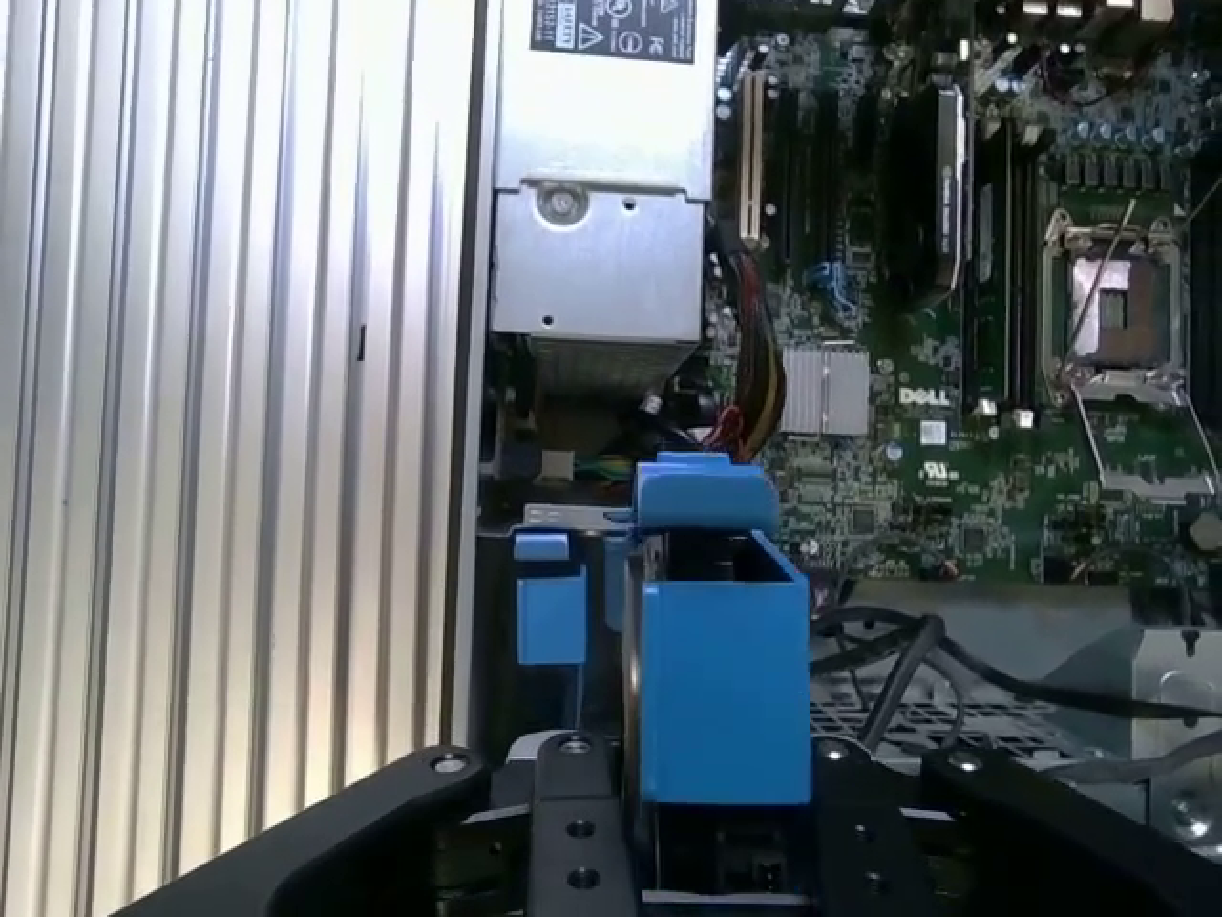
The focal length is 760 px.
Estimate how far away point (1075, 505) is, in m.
0.390
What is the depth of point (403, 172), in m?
0.384
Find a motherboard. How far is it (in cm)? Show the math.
Position in the image: (990, 421)
Opposite edges: (966, 41), (970, 578)
Size in pixels = √((970 − 966)² + (578 − 41)²) = 537 px
True size ≈ 25.0 cm
Distance from the camera = focal length × true size / size in pixels = 760 × 25.0 / 537 = 35.4 cm
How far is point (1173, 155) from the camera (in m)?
0.399
